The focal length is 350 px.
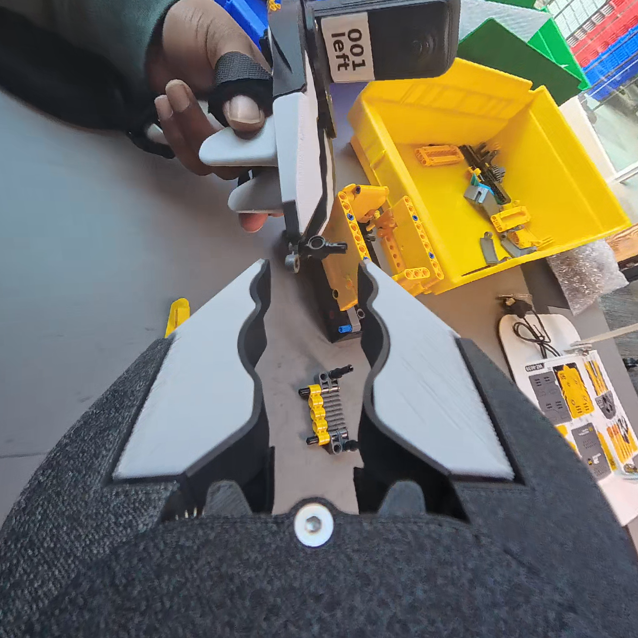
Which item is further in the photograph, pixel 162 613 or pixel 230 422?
pixel 230 422

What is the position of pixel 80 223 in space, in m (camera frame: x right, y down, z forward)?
(-0.149, -0.060, 0.215)

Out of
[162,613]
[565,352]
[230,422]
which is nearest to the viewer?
[162,613]

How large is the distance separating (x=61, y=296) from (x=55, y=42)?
18.6 centimetres

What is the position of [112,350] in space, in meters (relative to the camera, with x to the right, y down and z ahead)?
(-0.119, 0.018, 0.203)

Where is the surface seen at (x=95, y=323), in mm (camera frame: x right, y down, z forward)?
(-129, 2, 203)

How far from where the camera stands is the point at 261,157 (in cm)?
15.5

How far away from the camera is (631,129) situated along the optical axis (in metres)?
4.105

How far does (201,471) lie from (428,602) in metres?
0.040

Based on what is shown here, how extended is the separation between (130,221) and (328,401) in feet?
0.601

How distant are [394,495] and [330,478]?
197mm

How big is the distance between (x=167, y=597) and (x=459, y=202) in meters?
0.470

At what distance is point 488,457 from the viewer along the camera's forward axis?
6.7 centimetres

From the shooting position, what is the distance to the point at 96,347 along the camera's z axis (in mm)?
199

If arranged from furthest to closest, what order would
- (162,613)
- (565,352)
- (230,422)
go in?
(565,352) → (230,422) → (162,613)

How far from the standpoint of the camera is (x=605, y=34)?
141.86 inches

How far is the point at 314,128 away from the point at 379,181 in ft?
0.615

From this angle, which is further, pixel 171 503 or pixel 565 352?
pixel 565 352

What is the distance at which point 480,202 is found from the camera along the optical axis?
1.403ft

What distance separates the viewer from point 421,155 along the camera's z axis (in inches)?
16.36

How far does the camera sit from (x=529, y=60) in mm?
509

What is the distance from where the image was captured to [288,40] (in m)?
0.152
